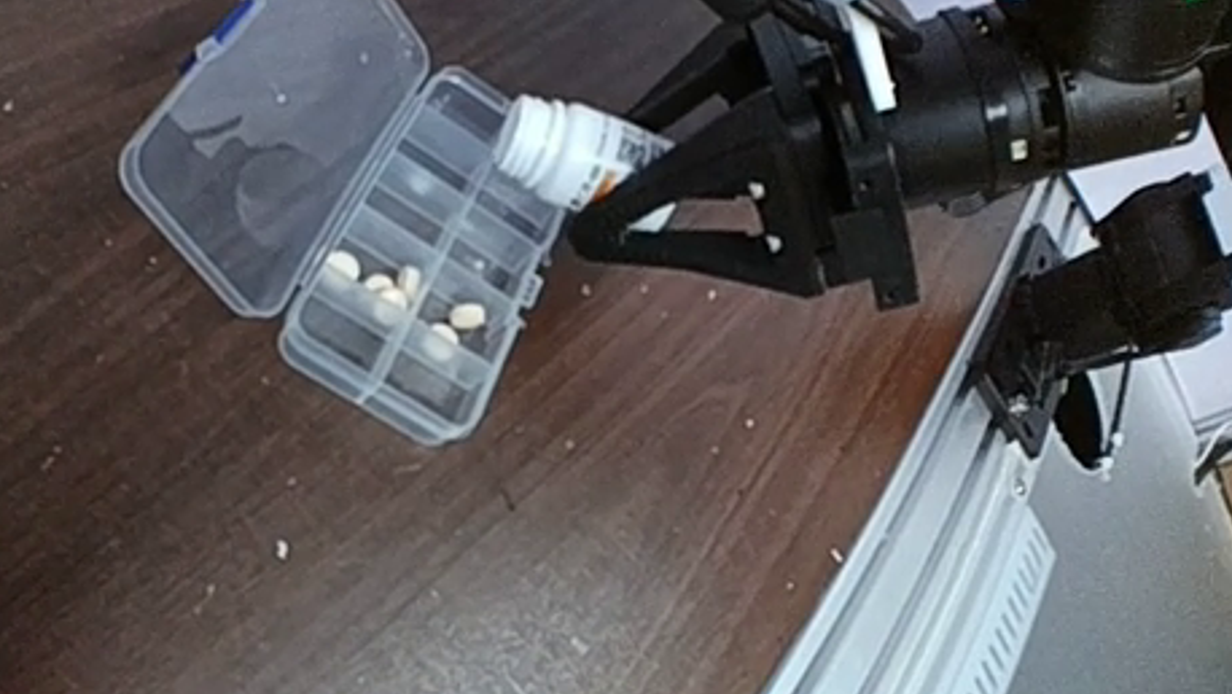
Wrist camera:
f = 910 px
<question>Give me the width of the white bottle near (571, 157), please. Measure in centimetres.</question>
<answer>~4.0 cm</answer>
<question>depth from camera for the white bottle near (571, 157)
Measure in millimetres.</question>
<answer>~267 mm</answer>
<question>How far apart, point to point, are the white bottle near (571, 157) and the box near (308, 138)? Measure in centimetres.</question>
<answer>~8.2 cm</answer>
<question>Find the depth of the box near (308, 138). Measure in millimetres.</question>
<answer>~270 mm</answer>
